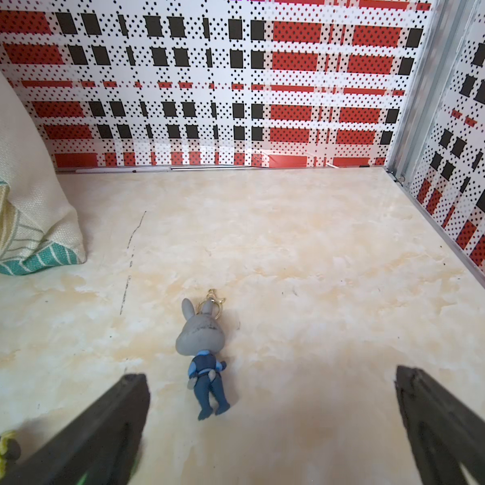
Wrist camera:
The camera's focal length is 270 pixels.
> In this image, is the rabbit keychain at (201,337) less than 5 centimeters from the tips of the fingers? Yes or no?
no
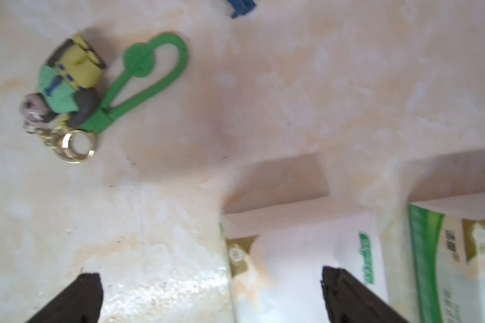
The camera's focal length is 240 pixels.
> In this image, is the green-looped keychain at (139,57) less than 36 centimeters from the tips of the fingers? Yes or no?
yes
